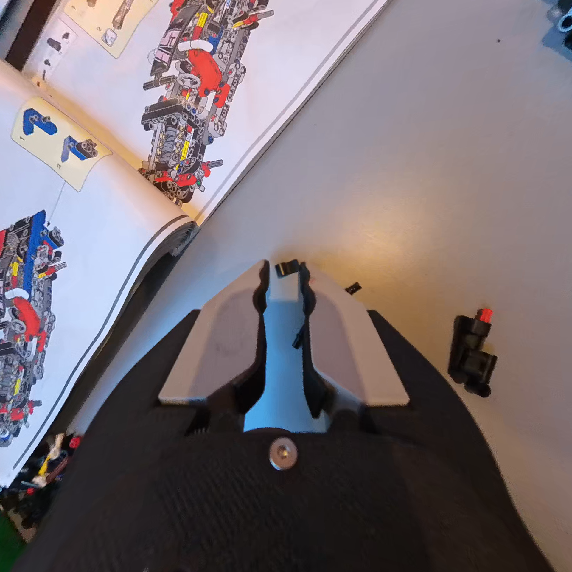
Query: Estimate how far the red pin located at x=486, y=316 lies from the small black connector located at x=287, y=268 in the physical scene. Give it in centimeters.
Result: 11.5 cm
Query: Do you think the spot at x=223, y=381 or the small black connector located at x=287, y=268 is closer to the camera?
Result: The spot at x=223, y=381
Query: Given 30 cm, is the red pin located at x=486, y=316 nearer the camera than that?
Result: Yes
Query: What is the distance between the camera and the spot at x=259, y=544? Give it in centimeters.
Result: 3.9 cm
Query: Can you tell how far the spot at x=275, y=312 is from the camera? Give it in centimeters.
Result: 15.9 cm
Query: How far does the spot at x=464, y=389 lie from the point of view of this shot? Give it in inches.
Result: 5.5 in
